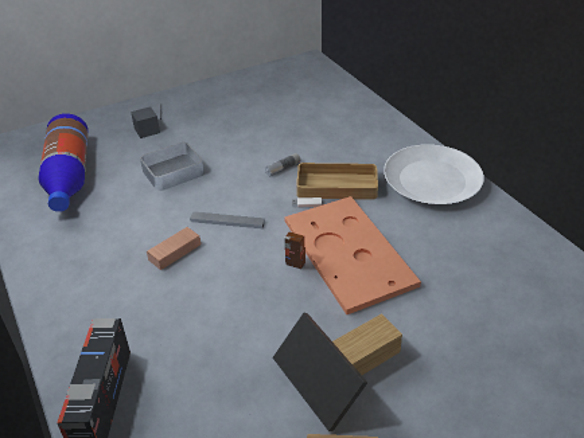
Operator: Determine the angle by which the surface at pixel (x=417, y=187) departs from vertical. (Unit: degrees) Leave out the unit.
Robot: 89
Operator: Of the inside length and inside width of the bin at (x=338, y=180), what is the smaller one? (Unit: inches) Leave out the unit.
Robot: 2.5
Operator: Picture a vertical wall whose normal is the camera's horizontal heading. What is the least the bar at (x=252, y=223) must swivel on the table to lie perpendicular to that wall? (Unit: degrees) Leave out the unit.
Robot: 78
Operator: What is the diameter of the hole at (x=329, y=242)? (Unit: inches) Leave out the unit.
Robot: 1.8
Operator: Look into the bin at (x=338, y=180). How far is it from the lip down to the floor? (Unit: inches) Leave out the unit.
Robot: 0.8
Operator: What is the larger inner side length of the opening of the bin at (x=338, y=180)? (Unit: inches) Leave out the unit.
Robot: 5.1
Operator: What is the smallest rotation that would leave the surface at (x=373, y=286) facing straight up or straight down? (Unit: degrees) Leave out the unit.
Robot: 0
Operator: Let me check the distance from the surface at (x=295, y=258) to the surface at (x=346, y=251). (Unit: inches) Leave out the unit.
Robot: 3.1
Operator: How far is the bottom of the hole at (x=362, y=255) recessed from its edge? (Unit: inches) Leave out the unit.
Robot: 0.3
